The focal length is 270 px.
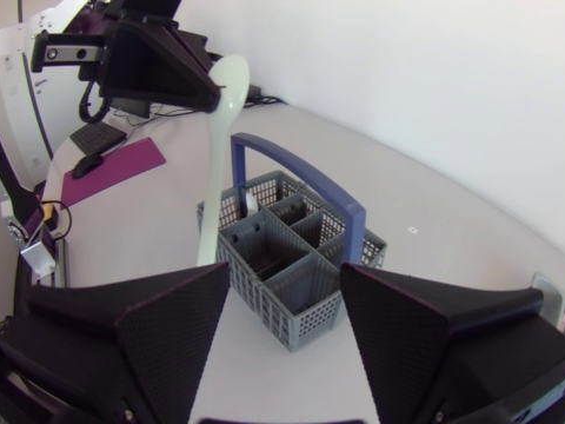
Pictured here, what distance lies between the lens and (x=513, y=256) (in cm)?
40.5

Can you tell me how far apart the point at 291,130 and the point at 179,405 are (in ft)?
2.79

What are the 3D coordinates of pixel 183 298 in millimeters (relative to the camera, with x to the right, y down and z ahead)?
(-29, 25, 71)

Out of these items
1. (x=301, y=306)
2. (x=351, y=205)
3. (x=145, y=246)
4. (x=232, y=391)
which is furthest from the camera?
(x=145, y=246)

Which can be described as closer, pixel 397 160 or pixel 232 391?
pixel 232 391

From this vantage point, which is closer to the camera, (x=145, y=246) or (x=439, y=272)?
(x=439, y=272)

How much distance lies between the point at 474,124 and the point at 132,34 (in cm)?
69.6

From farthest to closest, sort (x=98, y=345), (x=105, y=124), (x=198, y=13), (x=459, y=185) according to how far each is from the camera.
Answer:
(x=198, y=13) > (x=105, y=124) > (x=459, y=185) > (x=98, y=345)

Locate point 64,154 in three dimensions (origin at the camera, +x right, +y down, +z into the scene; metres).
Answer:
(-0.905, -0.220, 0.816)

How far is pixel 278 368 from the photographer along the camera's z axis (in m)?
0.30

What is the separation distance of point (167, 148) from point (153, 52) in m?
0.72

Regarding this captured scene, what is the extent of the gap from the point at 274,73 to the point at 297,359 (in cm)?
106.7

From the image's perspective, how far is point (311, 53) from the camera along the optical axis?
2.725 ft

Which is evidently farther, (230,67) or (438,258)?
(438,258)

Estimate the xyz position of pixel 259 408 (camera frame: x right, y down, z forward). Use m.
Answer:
(-0.029, 0.238, 0.260)

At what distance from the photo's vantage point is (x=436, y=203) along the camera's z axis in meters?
0.55

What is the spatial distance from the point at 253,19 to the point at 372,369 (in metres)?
1.28

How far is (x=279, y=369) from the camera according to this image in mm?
301

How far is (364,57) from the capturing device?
0.68m

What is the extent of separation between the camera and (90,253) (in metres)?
0.44

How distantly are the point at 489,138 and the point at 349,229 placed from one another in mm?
554

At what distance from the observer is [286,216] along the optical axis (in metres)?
0.40

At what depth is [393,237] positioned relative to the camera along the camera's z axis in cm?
47.2
